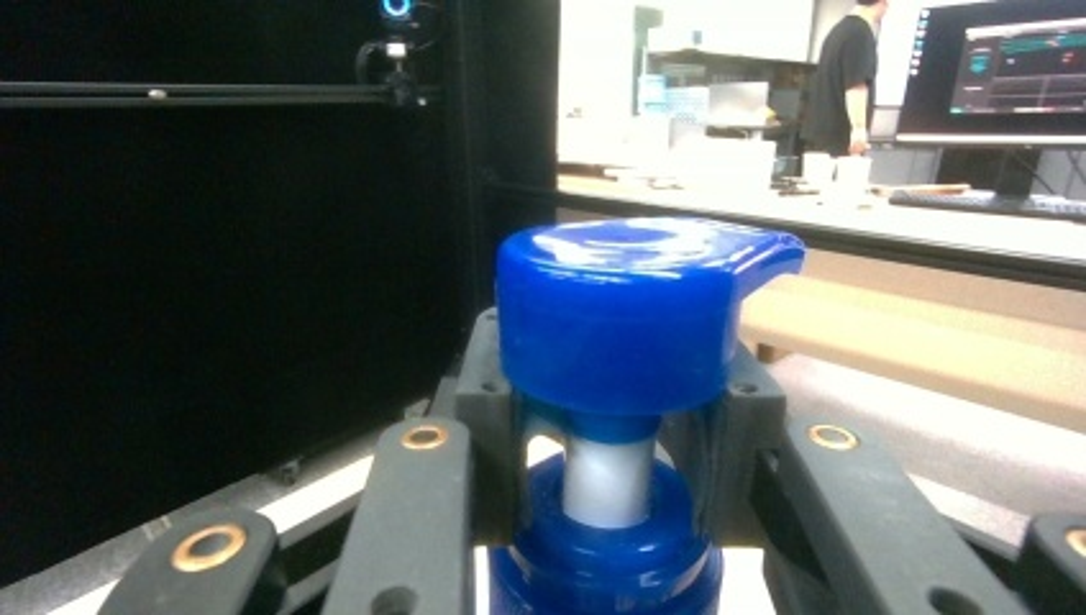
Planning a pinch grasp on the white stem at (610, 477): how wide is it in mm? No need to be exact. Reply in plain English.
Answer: It's about 12 mm across.
